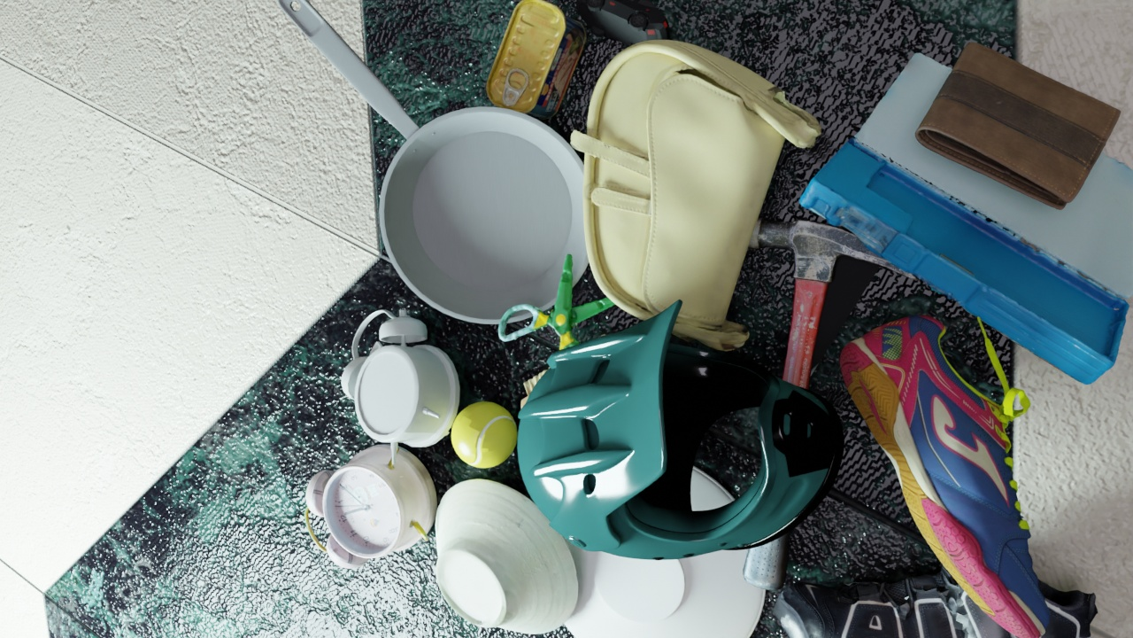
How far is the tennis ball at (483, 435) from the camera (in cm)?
80.6
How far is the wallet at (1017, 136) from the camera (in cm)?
60.6
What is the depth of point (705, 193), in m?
0.64
